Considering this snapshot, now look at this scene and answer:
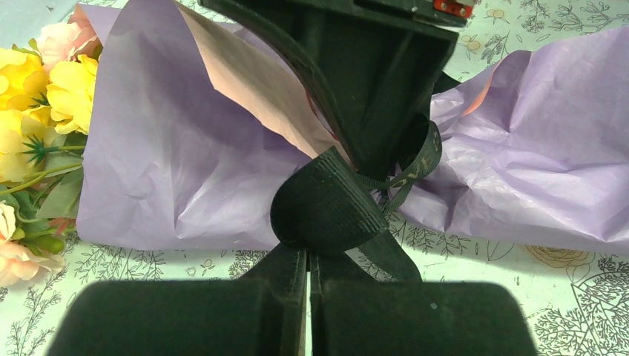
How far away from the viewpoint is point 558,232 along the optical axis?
14.7 centimetres

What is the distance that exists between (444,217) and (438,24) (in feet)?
0.330

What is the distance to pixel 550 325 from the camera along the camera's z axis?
0.591 ft

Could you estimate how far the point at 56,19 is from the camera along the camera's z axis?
1.436 ft

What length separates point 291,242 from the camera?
0.102 m

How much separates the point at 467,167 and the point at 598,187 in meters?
0.061

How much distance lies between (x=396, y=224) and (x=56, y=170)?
0.241 meters

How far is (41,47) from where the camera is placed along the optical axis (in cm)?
25.6

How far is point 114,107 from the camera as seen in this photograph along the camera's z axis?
0.171 metres

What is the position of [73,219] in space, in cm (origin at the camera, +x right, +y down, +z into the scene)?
(-19.3, 3.1, 25.0)

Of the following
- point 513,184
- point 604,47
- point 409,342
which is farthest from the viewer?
point 604,47

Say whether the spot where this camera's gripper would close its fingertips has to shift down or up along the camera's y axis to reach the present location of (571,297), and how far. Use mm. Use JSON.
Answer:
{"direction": "down", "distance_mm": 49}

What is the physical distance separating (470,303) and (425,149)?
4.99 inches

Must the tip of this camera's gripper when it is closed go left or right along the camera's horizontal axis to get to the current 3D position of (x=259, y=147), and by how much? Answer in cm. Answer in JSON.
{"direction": "left", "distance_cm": 3.6}

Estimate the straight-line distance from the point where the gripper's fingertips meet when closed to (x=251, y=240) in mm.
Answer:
69

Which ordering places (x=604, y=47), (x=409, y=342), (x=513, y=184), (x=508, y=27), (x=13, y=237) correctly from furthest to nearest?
(x=508, y=27)
(x=13, y=237)
(x=604, y=47)
(x=513, y=184)
(x=409, y=342)

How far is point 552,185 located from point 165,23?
0.220 m

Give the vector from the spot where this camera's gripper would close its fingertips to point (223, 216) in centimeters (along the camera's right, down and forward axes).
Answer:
(-5.4, 0.2, 4.4)

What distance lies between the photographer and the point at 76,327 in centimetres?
3.1

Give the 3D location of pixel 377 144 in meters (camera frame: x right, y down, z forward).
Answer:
(0.030, -0.018, 0.156)

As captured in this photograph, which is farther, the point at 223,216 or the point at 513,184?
the point at 223,216

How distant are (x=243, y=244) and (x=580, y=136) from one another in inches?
8.28

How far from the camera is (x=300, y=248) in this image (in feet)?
0.332

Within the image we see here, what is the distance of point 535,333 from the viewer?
17.9cm

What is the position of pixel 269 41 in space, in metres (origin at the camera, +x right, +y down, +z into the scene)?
(-0.016, -0.048, 0.109)

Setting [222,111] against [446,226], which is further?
[222,111]

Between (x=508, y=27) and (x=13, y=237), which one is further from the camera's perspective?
(x=508, y=27)
